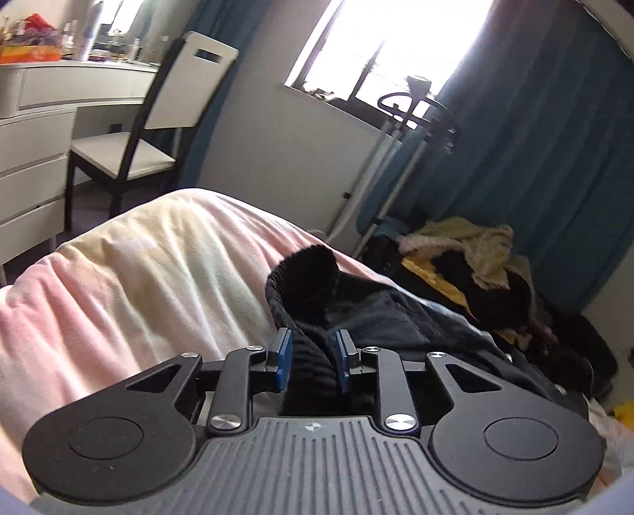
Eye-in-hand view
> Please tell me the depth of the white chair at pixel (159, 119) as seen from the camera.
approximately 78.2cm
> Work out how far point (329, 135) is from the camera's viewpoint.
approximately 145.2cm
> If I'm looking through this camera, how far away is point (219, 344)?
approximately 26.8cm
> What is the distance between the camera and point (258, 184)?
approximately 164.1cm
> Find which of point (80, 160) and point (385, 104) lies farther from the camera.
point (385, 104)
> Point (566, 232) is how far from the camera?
approximately 125.1cm
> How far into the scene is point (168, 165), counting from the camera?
approximately 106.2cm
